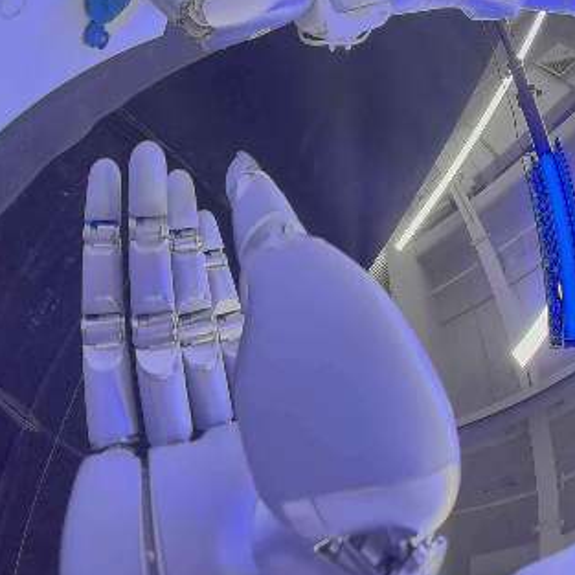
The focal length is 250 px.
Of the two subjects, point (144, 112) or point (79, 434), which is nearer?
point (79, 434)

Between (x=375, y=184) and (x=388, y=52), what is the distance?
0.451m

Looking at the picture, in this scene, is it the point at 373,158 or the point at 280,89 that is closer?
the point at 280,89

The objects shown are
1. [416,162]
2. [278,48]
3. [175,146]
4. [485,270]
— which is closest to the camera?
[278,48]

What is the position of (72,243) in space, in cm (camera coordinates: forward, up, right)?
(55.0, 9.5, -62.6)

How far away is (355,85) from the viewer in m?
0.743

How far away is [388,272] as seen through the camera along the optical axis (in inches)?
80.59

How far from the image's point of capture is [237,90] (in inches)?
28.09

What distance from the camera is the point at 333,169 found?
949 millimetres

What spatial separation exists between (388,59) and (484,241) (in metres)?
1.866

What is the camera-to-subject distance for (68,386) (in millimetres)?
495

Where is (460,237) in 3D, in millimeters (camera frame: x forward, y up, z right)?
(2387, 420, 1952)

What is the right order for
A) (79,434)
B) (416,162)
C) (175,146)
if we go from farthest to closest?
1. (416,162)
2. (175,146)
3. (79,434)

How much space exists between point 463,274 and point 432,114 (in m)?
1.945

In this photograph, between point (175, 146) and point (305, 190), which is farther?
point (305, 190)

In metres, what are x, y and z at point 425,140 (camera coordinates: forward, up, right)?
(0.896, 0.495, 0.598)

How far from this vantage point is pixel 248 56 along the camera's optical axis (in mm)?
645

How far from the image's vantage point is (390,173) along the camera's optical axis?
98.7 cm

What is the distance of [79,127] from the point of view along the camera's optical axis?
0.698ft

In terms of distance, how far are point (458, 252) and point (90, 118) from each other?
3049 mm

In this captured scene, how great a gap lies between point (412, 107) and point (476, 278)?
2.053m

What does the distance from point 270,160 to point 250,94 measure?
22.1 cm

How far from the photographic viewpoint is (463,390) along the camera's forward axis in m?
1.948
